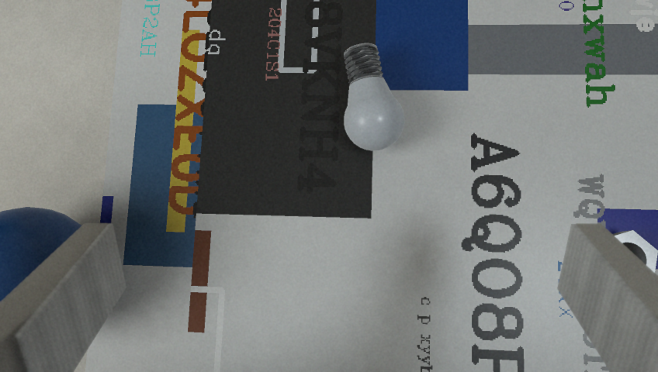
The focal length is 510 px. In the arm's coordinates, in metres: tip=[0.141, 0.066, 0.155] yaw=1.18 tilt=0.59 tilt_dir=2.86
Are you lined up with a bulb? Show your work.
Bulb: pixel (370, 101)
Going straight down, the gripper lands at: (353, 258)
Error right in the image ≈ 0.007 m
Error up in the image ≈ 0.048 m
Image right, in the arm's axes = (cos(yaw), sin(yaw)) = (cos(1.18), sin(1.18)) = (0.381, 0.925)
Image up, in the arm's axes = (-sin(yaw), cos(yaw)) = (-0.925, 0.381)
Move = error right · image right + error up · image up = 0.007 · (0.381, 0.925) + 0.048 · (-0.925, 0.381) = (-0.042, 0.025) m
Goal = tip + move = (0.141, 0.066) + (-0.042, 0.025) = (0.099, 0.091) m
Distance to move = √((-0.042)² + 0.025²) = 0.049 m
Lined up (within 0.02 m)? 0.049 ≥ 0.02, so no
